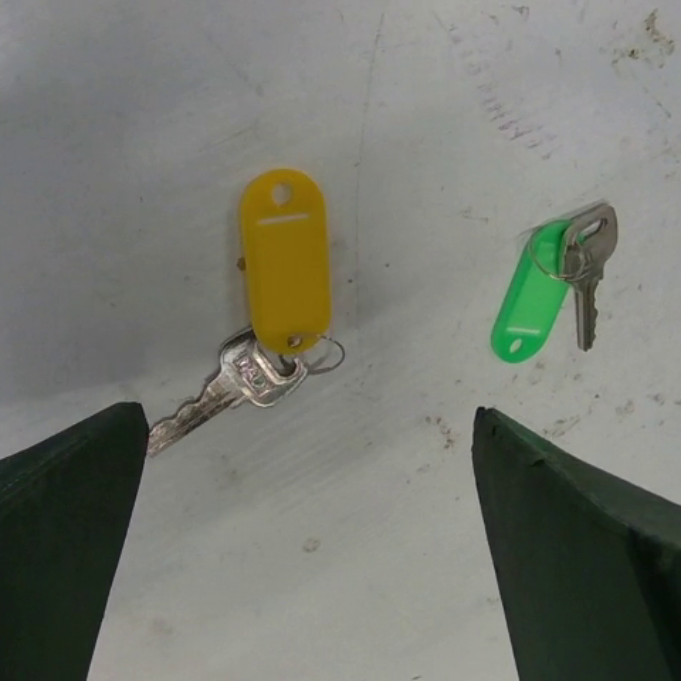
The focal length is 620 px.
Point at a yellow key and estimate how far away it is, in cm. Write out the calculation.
Position in the image: (284, 226)
Edges: (278, 169), (293, 354)
Apparent size = √((293 − 278)² + (354 − 169)²) = 186 px
Real size ≈ 4.9 cm
Depth = focal length × real size ÷ apparent size = 620 × 4.9 ÷ 186 = 16.3 cm
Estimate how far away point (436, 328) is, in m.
0.19
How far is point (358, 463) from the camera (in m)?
0.21
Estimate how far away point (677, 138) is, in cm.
19.0
